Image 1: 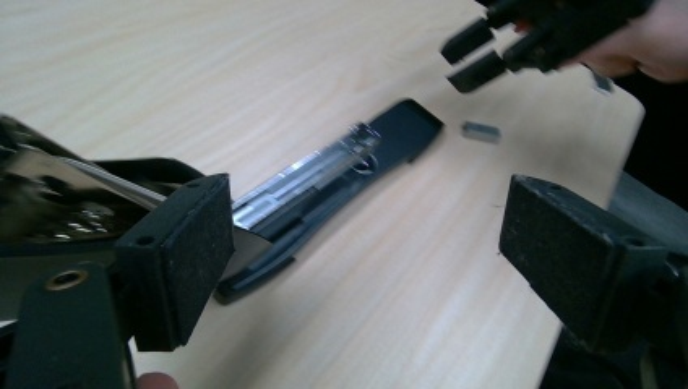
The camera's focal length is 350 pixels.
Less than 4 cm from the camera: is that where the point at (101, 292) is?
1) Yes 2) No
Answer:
2
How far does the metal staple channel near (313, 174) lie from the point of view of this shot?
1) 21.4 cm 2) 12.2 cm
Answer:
1
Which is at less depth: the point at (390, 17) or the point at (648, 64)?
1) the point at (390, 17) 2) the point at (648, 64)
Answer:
2
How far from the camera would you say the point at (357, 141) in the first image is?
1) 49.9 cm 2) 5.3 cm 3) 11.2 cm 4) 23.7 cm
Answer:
4
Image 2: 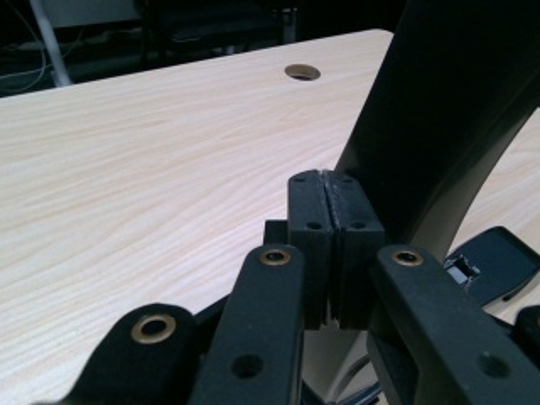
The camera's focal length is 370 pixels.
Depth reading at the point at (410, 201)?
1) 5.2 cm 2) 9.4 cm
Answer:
2
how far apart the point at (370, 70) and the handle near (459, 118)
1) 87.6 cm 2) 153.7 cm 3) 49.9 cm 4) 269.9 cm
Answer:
3
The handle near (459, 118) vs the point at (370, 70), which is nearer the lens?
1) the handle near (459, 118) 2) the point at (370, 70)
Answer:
1
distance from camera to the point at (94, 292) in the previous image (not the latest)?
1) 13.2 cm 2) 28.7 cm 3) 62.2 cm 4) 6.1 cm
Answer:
4
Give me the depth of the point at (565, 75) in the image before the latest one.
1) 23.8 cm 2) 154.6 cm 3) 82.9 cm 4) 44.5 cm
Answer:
4
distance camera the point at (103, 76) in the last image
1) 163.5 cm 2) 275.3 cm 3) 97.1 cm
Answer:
1
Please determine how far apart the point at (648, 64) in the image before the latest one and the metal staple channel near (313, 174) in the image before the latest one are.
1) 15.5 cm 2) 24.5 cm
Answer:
2
